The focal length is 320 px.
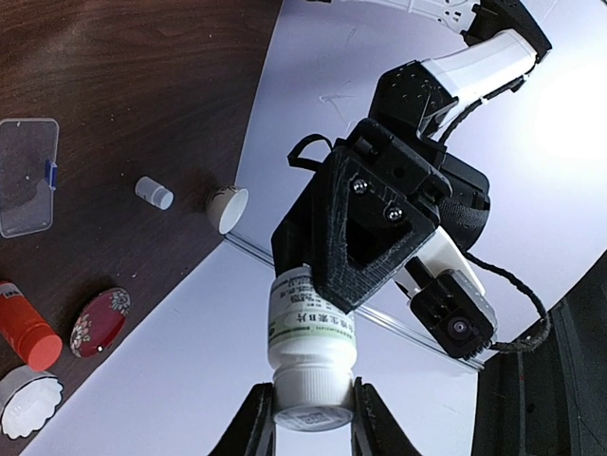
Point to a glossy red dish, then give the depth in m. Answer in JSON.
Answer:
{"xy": [98, 322], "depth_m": 0.480}

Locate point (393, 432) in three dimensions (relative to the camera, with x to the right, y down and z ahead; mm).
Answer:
(20, 48, 63)

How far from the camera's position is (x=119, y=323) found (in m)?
0.54

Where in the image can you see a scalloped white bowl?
(24,404)

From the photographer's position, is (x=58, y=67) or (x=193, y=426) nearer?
(x=58, y=67)

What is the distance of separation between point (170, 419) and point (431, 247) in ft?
2.15

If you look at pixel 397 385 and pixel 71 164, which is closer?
pixel 71 164

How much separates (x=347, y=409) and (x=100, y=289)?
1.757 ft

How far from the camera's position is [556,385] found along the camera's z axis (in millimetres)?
2027

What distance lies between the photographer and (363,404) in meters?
0.08

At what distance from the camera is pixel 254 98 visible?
0.67 meters

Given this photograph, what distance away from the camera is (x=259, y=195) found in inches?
34.42

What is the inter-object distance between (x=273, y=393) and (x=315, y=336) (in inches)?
0.85

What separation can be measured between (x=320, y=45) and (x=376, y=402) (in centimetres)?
68.5

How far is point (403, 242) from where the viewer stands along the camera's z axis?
5.38 inches

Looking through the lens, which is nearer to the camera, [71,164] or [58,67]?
[58,67]

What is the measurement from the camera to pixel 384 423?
0.07 meters

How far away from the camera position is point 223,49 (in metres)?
0.47

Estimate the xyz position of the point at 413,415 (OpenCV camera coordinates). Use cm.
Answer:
(28.2, 51.1, 73.1)
